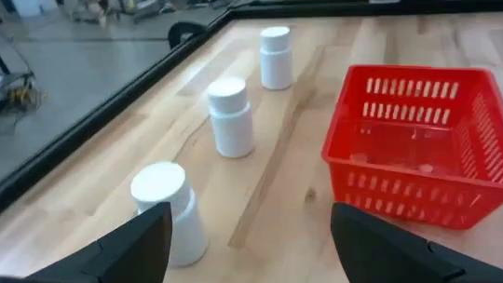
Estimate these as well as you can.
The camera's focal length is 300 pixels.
In image terms, the vertical direction the basket near [420, 151] must move to reach the bottle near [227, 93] is up.
To sit at the horizontal centre of the frame, the basket near [420, 151] should move left.
In the image, the basket near [420, 151] is, relative to the bottle, on the right.
